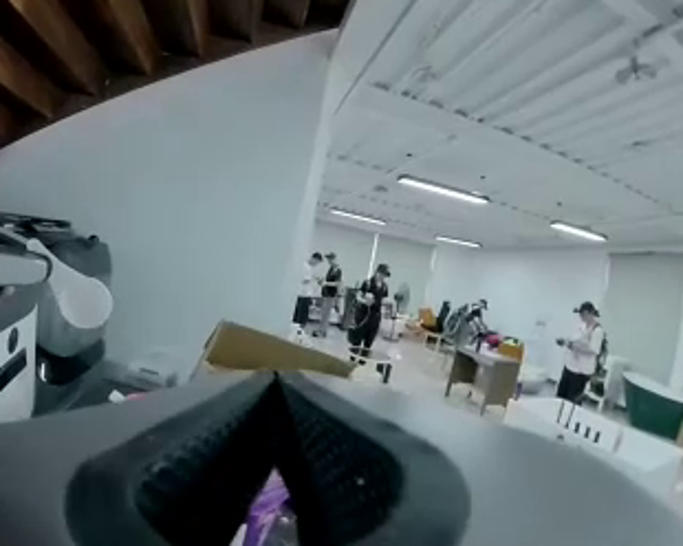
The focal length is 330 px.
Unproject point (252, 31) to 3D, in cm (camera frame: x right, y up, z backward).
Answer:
(-40.3, 117.2, -130.8)

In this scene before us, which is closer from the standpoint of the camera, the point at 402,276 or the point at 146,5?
the point at 146,5

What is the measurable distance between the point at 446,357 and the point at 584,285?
8.202 ft

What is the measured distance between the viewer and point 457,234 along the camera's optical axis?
5.709 meters

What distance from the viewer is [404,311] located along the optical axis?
6.130m

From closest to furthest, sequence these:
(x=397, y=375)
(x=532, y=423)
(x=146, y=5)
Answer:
(x=146, y=5) → (x=532, y=423) → (x=397, y=375)

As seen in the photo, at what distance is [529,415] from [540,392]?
2.783m

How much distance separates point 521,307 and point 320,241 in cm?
354.1

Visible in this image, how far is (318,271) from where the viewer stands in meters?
5.659

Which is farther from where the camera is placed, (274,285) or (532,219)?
(532,219)

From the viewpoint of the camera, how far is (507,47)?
63.62 inches

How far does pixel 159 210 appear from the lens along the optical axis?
141.6 centimetres

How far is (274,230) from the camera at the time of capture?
5.357 ft

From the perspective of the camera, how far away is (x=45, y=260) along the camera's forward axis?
20.8 centimetres

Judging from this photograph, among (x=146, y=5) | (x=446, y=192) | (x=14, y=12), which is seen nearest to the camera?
(x=14, y=12)

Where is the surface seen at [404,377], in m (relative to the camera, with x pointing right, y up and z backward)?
(0.970, -1.600, -5.174)

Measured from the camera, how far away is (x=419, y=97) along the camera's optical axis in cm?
241.1

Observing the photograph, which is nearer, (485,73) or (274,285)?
(274,285)

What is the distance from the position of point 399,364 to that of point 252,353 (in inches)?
191.84

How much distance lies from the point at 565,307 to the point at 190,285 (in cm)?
549.4

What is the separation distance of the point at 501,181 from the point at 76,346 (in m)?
4.274

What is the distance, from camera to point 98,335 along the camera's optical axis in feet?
3.888

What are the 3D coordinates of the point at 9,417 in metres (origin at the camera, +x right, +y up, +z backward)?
(-0.654, -0.342, -0.474)
